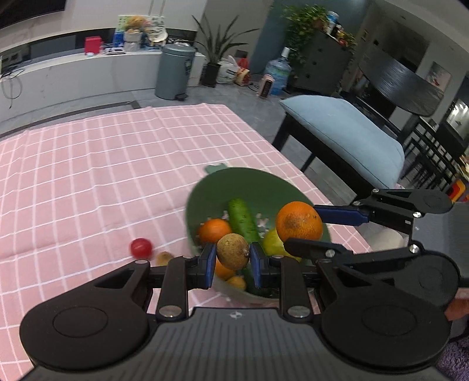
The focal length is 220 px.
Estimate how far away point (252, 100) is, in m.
1.911
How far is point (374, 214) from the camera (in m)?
0.161
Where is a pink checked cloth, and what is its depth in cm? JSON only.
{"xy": [88, 164], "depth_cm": 33.8}
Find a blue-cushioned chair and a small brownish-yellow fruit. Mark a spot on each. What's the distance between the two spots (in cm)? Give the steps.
Blue-cushioned chair: pixel (346, 135), depth ≈ 55.5 cm
Small brownish-yellow fruit: pixel (233, 251), depth ≈ 16.1 cm
Difference in the image plane ≈ 39.1 cm
Depth difference = 55.5 − 16.1 = 39.4 cm
Distance = √(difference in the image plane² + depth difference²) = √(39.1² + 39.4²) = 55.5 cm
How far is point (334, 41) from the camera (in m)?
2.072
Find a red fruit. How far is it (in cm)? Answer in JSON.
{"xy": [141, 247], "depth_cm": 25.2}
